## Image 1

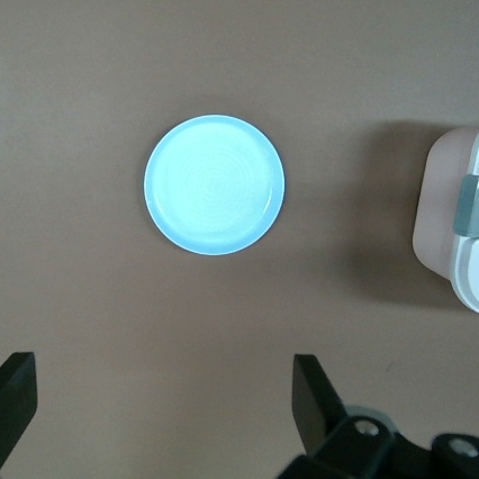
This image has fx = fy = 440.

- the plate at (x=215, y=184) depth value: 59.1 cm
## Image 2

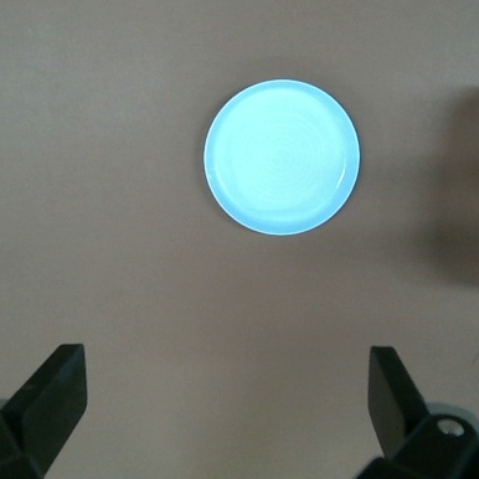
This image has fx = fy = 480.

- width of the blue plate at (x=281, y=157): 18.7 cm
